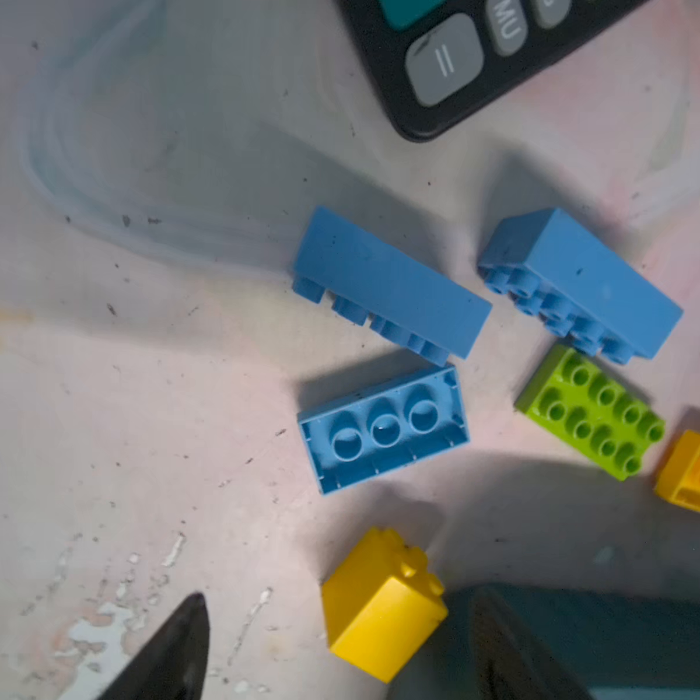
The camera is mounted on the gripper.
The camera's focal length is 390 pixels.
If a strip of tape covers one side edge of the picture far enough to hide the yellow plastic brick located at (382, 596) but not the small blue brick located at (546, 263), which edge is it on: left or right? Left
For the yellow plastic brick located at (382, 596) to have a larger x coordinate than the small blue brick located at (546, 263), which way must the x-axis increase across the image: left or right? Left
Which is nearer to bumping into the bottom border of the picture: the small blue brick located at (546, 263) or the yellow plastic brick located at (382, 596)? The yellow plastic brick
